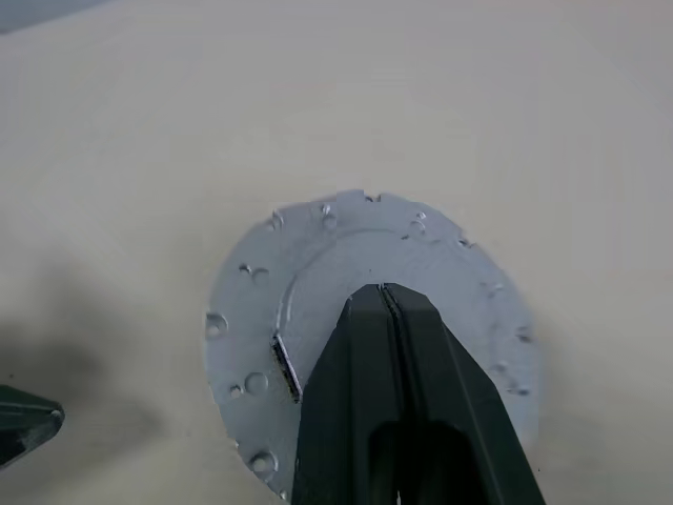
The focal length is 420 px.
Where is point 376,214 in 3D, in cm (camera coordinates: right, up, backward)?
(1.3, 1.1, -11.5)

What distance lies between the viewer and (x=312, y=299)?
10.0 cm

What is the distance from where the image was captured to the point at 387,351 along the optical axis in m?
0.068

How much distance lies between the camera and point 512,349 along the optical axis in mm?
108

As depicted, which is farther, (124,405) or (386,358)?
(124,405)

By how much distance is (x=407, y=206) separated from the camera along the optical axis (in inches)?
4.69

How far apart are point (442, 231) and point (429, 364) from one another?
61mm

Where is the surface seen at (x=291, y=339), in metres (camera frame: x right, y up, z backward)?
(-0.009, -0.020, -0.095)

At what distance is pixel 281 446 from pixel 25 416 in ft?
0.309

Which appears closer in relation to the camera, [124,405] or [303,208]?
[303,208]

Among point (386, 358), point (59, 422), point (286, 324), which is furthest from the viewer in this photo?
point (59, 422)

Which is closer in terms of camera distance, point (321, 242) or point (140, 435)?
point (321, 242)

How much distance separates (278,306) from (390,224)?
0.129 feet

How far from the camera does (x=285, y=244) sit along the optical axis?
105mm

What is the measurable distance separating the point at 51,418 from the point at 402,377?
4.95 inches

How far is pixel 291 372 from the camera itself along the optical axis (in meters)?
0.092

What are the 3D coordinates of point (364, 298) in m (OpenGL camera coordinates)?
(0.007, -0.010, -0.092)

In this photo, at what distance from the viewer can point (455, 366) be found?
0.065 m

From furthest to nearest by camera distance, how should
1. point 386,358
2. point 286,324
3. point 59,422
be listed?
point 59,422 → point 286,324 → point 386,358

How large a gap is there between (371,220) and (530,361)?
55 millimetres

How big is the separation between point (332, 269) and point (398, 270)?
0.018 metres

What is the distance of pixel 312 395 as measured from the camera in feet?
0.211

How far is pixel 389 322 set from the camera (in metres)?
0.078
